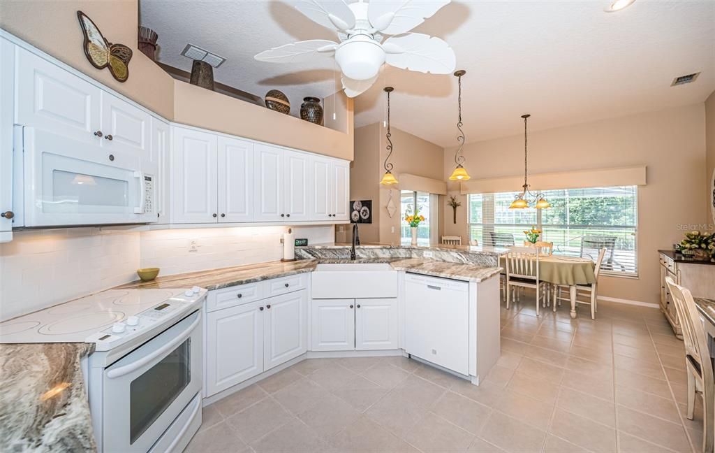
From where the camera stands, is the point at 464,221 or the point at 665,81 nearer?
the point at 665,81

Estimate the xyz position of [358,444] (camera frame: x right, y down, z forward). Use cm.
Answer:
(1, 137, 179)

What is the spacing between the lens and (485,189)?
5879 mm

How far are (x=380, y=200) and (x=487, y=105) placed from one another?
6.90ft

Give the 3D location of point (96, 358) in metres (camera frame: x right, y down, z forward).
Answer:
(-1.11, 0.56, 1.21)

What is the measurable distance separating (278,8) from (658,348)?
4.86 m

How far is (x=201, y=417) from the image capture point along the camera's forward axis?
199cm

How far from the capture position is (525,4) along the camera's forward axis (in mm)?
2107

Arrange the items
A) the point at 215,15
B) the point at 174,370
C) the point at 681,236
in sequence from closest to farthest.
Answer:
the point at 174,370 < the point at 215,15 < the point at 681,236

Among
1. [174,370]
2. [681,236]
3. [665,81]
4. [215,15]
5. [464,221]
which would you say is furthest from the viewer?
[464,221]

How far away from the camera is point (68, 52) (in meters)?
1.38

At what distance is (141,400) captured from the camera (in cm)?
143

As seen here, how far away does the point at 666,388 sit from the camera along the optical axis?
7.64 ft

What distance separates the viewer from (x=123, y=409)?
4.29ft

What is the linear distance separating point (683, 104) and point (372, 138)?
178 inches

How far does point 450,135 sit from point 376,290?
400 centimetres

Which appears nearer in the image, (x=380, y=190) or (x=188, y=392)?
(x=188, y=392)

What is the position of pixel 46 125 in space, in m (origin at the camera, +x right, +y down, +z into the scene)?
(-1.42, -0.46, 1.30)

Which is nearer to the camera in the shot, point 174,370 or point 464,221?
point 174,370

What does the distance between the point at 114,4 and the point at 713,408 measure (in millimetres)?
4147

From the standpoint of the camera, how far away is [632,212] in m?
4.62

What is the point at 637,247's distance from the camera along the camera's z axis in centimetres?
455

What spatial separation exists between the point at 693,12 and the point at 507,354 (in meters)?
3.25
